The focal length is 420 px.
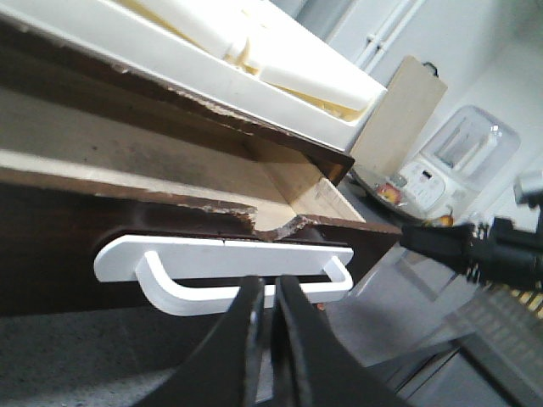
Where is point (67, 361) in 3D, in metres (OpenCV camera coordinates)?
(-0.150, 0.128, 0.309)

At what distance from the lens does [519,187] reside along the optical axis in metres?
0.431

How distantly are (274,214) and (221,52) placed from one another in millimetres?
180

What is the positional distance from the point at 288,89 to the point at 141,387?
260 mm

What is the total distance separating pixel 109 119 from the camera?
36.3cm

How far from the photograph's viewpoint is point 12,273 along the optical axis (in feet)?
0.571

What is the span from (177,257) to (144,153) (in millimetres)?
167

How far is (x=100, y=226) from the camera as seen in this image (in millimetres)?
181

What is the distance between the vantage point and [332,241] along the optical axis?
0.311 m

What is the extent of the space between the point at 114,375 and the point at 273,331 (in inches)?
10.72

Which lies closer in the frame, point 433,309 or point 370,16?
point 433,309

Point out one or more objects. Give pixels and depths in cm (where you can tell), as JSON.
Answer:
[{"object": "white appliance", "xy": [458, 158]}, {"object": "wooden board", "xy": [399, 119], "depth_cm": 119.9}]

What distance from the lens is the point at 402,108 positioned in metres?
1.185

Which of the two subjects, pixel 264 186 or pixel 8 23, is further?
pixel 264 186

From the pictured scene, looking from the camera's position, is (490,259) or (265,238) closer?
(265,238)

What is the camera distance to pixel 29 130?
0.945 feet

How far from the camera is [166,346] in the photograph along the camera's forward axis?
36.8 cm

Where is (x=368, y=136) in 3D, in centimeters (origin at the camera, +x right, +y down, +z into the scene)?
(27.1, -14.2, 117.6)
